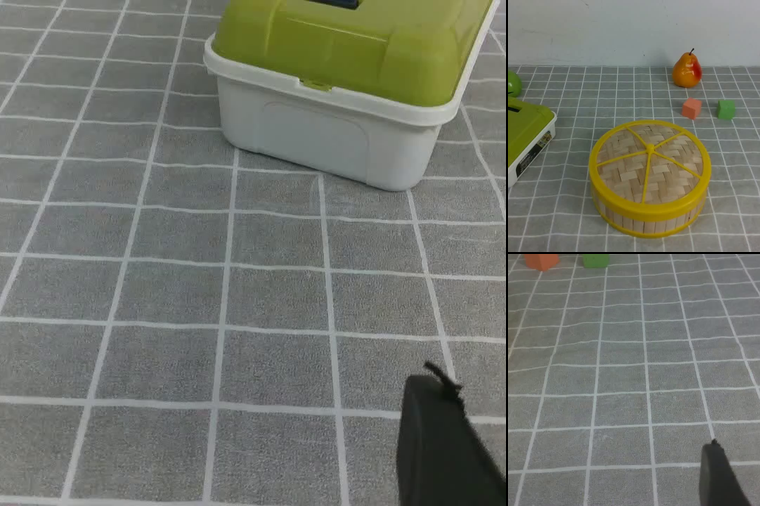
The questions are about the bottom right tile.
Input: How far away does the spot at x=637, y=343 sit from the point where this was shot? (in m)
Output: approx. 0.376 meters
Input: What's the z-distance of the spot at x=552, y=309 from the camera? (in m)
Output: approx. 0.439 meters
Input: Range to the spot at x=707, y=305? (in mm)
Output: approx. 430 millimeters
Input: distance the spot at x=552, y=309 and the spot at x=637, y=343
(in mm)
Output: approx. 137 millimeters
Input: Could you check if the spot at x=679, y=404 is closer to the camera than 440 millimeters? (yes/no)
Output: yes
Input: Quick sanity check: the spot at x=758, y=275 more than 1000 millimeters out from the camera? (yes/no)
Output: no
